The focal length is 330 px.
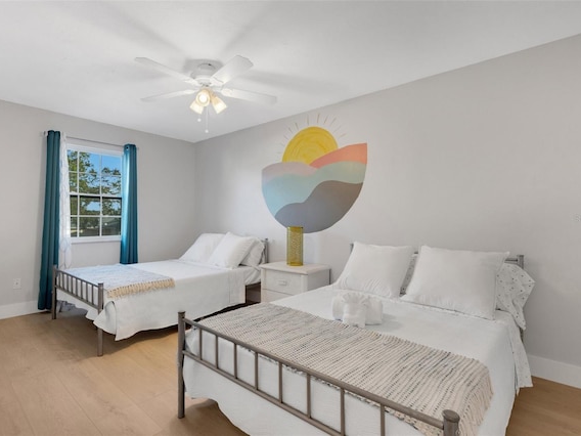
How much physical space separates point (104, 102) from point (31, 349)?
2.44 metres

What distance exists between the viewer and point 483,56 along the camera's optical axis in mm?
2490

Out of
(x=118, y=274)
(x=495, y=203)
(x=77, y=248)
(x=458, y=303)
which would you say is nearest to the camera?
(x=458, y=303)

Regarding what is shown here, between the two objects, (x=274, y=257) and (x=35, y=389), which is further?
(x=274, y=257)

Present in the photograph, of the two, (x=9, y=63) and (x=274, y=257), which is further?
(x=274, y=257)

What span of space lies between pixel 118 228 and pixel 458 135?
4.20 m

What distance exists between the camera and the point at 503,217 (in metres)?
2.50

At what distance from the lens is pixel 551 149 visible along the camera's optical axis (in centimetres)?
233

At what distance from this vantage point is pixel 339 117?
3.44 meters

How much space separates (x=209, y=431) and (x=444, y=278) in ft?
5.63

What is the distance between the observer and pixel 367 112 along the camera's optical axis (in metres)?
3.23

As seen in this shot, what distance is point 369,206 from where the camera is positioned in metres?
3.22

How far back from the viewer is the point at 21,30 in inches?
82.8

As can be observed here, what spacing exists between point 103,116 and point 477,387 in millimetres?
4364

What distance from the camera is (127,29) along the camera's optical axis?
82.1 inches

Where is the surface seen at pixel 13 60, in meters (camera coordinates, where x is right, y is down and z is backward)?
(-2.17, -1.23, -2.52)

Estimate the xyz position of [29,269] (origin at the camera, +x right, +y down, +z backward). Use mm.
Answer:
(-2946, 582, -3636)

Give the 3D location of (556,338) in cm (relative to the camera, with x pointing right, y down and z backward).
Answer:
(186, 84, -233)

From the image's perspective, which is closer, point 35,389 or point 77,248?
point 35,389

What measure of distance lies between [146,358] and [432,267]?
7.61ft

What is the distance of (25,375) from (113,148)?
9.43 ft

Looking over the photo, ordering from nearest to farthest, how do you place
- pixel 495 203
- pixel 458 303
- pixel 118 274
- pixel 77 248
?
pixel 458 303 < pixel 495 203 < pixel 118 274 < pixel 77 248

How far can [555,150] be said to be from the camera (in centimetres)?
232
